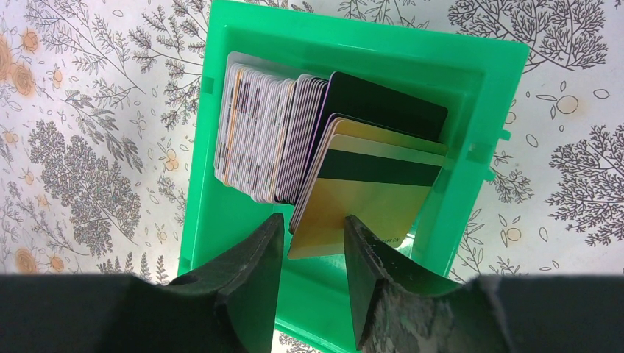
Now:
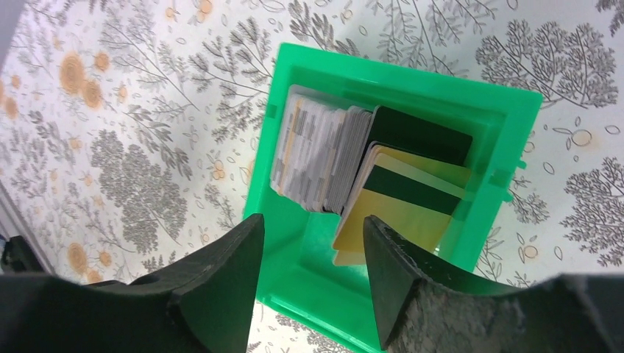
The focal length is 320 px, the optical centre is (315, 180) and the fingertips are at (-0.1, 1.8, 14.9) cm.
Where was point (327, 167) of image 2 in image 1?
[277, 149]
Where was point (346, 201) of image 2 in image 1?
[302, 189]
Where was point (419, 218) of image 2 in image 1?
[388, 204]
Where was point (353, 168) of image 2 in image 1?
[307, 149]
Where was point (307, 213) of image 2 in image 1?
[258, 205]
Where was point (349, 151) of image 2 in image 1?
[301, 128]
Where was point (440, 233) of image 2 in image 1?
[413, 219]
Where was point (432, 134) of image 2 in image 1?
[400, 104]
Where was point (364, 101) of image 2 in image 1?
[319, 69]
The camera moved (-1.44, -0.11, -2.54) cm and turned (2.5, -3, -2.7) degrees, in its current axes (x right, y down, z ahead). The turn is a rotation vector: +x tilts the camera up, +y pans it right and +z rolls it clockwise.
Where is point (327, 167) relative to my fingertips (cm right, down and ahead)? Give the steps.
In image 1: (277, 149)
Lens distortion: small
With the camera's turn undone = (277, 149) rotated by (-2.5, 3, 2.7) degrees = (295, 162)
Parallax in x = 295 - 327 = -32 px
Pixels from centre = 295 - 315 = -20 px
Depth = (focal length × move right - pixels from centre × move ahead) / parallax = (320 × (-1.44) - (-20) × (-2.54)) / (-32) = (-460.8 - 50.8) / (-32) = -511.6 / (-32) = 16.0 cm
Right of the camera = (x - centre x) × depth / focal length = (327 - 315) × 16.0 / 320 = 0.6 cm
Down from the camera = (y - centre y) × depth / focal length = (167 - 180) × 16.0 / 320 = -0.7 cm
Offset = (right, down, depth) - fingertips = (0.6, -0.7, 16.0) - (-0.1, 1.8, 14.9) = (0.7, -2.5, 1.1) cm
Between the fingers? no
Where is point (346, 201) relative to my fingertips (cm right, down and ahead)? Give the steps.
In image 1: (302, 189)
Lens distortion: small
With the camera's turn undone = (302, 189) rotated by (-2.5, 3, 2.7) degrees = (318, 203)
Parallax in x = 318 - 346 = -28 px
Pixels from centre = 318 - 315 = 3 px
Depth = (focal length × move right - pixels from centre × move ahead) / parallax = (320 × (-1.44) - 3 × (-2.54)) / (-28) = (-460.8 - (-7.62)) / (-28) = -453.18 / (-28) = 16.2 cm
Right of the camera = (x - centre x) × depth / focal length = (346 - 315) × 16.2 / 320 = 1.6 cm
Down from the camera = (y - centre y) × depth / focal length = (201 - 180) × 16.2 / 320 = 1.1 cm
Offset = (right, down, depth) - fingertips = (1.6, 1.1, 16.2) - (-0.1, 1.8, 14.9) = (1.7, -0.7, 1.3) cm
Between the fingers? maybe
